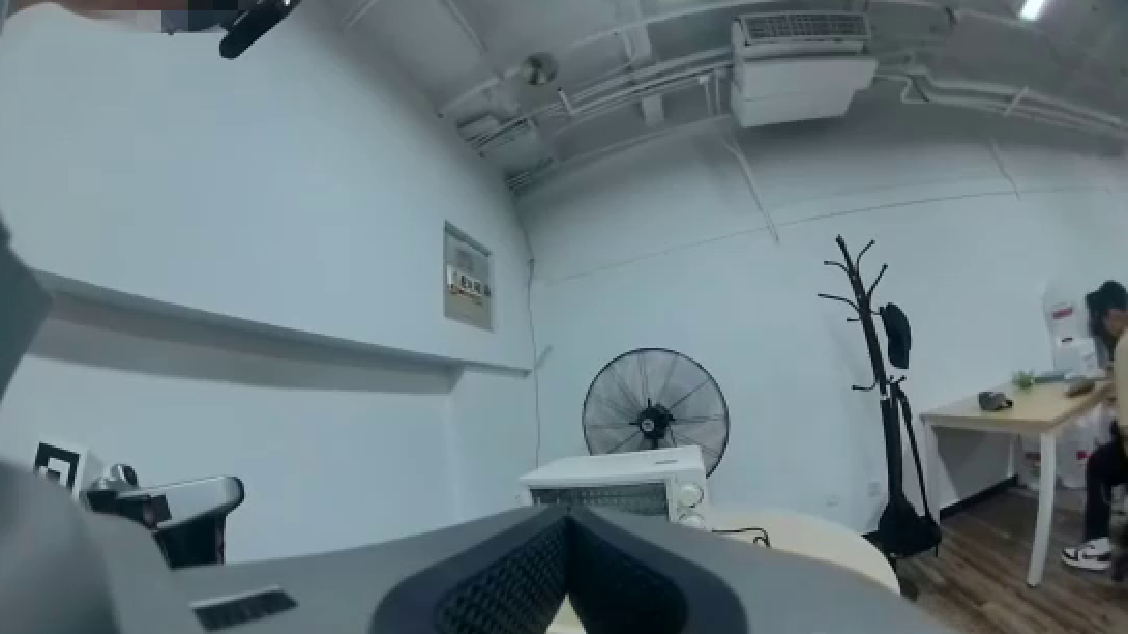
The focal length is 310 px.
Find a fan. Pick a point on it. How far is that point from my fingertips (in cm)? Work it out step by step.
Where the fingertips would meet: pixel (546, 495), depth ≈ 10.7 cm
Fan: pixel (650, 396), depth ≈ 160.5 cm
Forward = object depth − fingertip depth = 160.5 − 10.7 = 149.8 cm
Right of the fingertips ≈ 45.6 cm
Down from the fingertips ≈ 20.2 cm
Distance = √(forward² + right² + down²) = √(149.8² + 45.6² + 20.2²) = 157.9 cm
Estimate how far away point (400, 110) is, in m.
1.32
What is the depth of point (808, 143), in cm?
169.5
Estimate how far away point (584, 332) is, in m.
2.20
